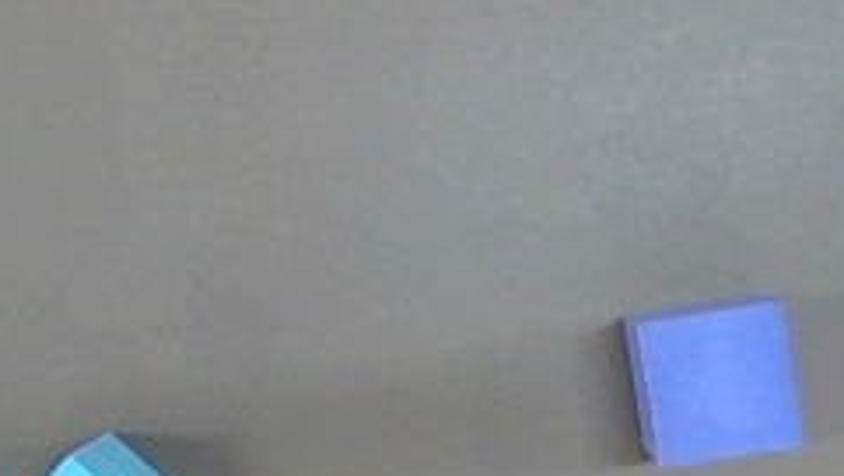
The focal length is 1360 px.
estimated width of the purple cube at column 716, row 383 ... 6.3 centimeters.
the purple cube at column 716, row 383 range from camera ... 53.9 centimeters.
